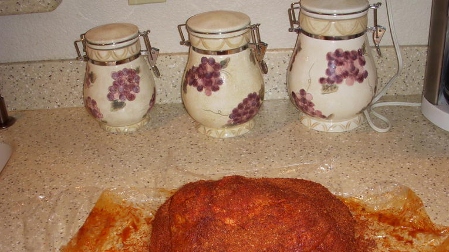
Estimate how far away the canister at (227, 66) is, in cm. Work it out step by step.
Edges: (222, 10), (222, 138)
True span: about 22.1 cm
Span in the image = 138 - 10 = 128 px
Focal length: about 580 px
Distance from the camera = focal length * true span / span in the image = 580 * 22.1 / 128 = 100.1 cm
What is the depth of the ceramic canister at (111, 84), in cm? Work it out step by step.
Edges: (118, 22), (118, 132)
True span: about 19.5 cm
Span in the image = 132 - 22 = 110 px
Distance from the camera = focal length * true span / span in the image = 580 * 19.5 / 110 = 102.8 cm
